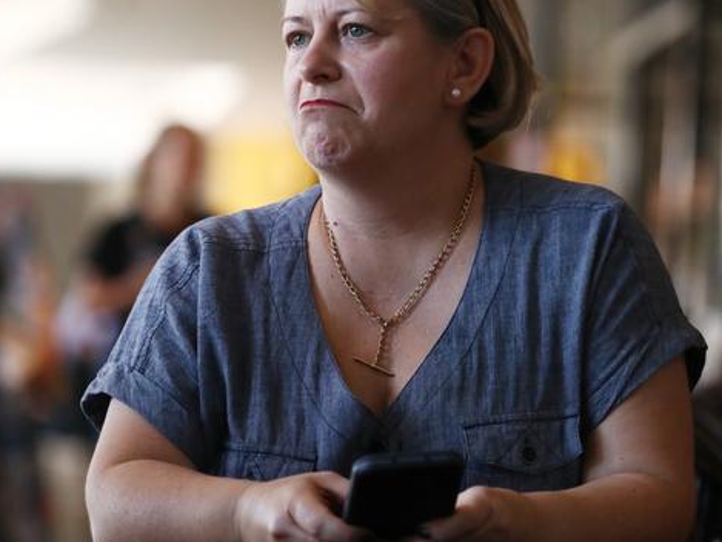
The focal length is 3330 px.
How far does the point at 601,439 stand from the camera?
9.32ft

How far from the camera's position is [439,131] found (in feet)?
10.2

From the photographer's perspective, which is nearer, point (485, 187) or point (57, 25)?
point (485, 187)

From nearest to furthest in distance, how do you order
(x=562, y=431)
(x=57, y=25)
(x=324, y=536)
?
(x=324, y=536) → (x=562, y=431) → (x=57, y=25)

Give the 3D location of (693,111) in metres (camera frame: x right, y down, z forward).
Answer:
(1.70, -0.81, 17.03)

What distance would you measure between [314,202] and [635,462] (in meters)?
0.49

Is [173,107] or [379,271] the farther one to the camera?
[173,107]

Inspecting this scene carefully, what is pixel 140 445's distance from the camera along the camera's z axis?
2867mm

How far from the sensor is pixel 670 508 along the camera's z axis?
2751 millimetres

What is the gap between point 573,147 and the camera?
25765mm

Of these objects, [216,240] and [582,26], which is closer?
[216,240]

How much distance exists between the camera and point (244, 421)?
9.55 ft

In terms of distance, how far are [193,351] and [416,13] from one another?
37cm

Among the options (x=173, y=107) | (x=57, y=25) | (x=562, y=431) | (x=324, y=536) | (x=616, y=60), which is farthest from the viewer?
(x=173, y=107)

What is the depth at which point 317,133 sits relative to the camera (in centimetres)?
294

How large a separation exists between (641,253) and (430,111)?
0.85 feet

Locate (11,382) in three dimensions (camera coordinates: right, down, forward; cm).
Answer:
(-100, 32, 955)

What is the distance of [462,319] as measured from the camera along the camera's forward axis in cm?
290

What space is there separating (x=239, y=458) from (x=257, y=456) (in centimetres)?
2

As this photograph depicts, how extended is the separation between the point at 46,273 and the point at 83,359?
41 cm

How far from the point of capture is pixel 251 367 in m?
2.93

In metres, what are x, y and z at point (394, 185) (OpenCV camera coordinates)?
(0.03, -0.08, 3.04)

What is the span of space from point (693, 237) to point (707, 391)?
11.9 m
